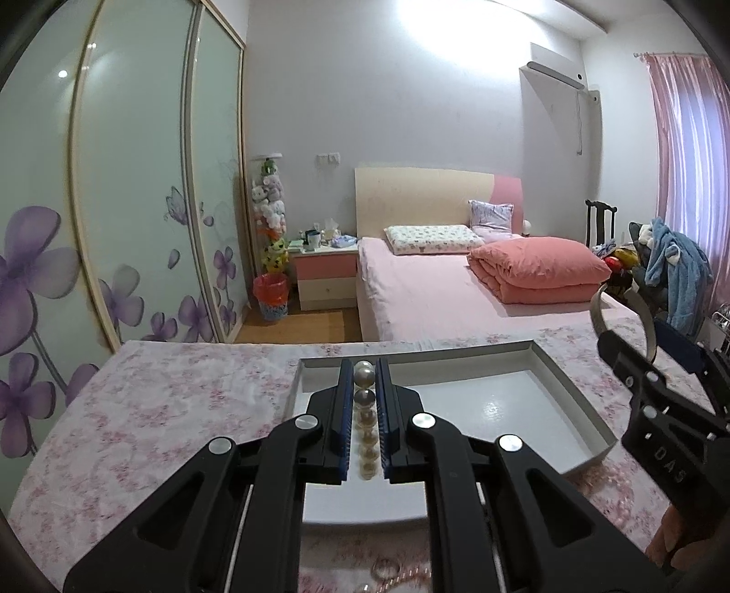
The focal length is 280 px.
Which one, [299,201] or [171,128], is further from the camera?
[299,201]

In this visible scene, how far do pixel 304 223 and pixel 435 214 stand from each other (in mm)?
1050

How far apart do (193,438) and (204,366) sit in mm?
141

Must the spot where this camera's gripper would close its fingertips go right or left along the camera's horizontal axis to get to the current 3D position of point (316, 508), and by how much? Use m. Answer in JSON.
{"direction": "left", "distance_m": 0.040}

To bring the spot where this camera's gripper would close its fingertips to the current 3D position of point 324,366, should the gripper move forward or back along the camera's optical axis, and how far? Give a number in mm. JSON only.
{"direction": "forward", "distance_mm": 210}

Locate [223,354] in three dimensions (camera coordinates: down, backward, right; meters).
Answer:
(0.091, -0.396, -0.220)

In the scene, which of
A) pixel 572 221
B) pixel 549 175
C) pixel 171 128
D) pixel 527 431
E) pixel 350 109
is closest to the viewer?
pixel 527 431

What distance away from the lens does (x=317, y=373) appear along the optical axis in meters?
0.337

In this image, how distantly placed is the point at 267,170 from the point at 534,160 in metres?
2.344

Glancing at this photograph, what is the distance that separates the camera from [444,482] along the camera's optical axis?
0.052m

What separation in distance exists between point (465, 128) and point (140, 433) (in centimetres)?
258.5

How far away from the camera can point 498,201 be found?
7.019 ft

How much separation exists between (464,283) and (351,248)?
2.867ft

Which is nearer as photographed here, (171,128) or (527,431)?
(527,431)

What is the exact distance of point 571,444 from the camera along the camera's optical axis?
0.701 ft

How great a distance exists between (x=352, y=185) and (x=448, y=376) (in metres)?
2.012

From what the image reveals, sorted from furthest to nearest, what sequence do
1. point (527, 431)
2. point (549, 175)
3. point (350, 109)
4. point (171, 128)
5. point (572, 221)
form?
point (572, 221) > point (549, 175) > point (350, 109) > point (171, 128) > point (527, 431)

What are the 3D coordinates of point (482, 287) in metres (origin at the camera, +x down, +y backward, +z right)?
(-0.047, -1.370, 0.611)

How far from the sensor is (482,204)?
206.7cm

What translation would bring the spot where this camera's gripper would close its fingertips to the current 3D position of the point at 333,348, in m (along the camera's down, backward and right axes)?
(0.042, -0.285, -0.046)

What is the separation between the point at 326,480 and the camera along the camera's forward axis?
0.211 ft

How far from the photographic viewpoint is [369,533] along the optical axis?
166mm

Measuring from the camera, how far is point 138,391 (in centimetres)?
29.6

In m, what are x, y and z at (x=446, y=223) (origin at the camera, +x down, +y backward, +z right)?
(-0.596, -2.183, 0.675)

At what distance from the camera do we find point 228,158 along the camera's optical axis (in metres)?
1.664

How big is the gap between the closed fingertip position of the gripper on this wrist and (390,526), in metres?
0.141
